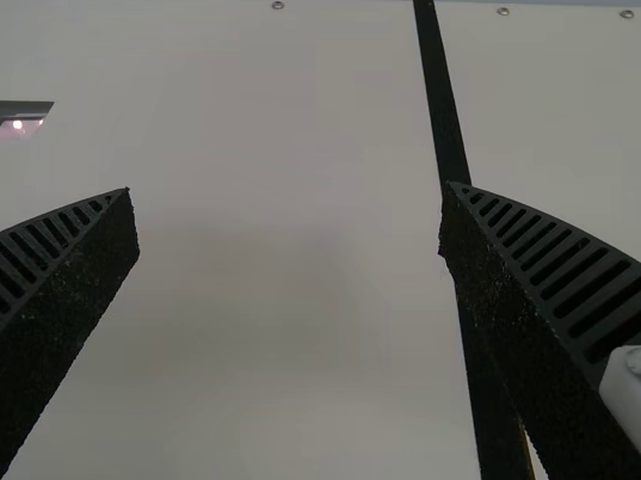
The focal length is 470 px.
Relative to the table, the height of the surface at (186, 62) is 0.000 m.
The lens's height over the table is 0.277 m.
